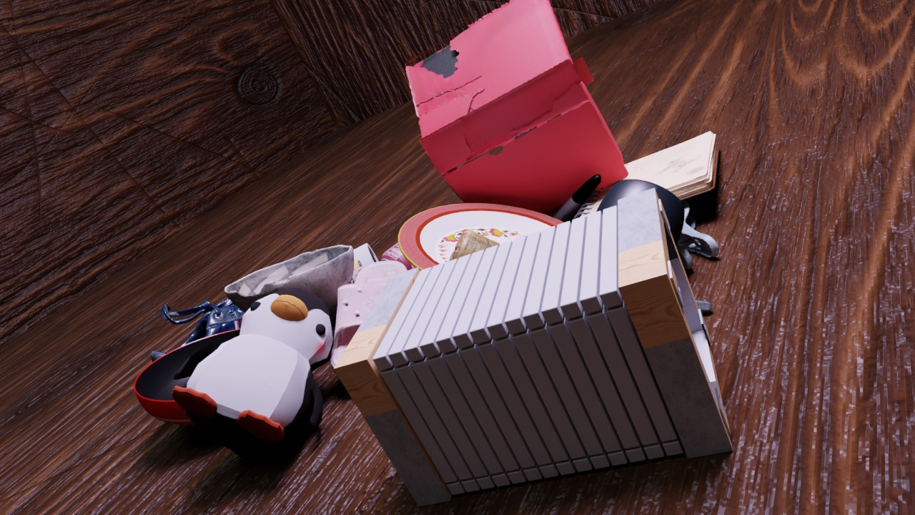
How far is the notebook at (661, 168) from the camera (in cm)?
84.8
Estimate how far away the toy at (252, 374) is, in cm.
73.3
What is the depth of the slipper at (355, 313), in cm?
82.5
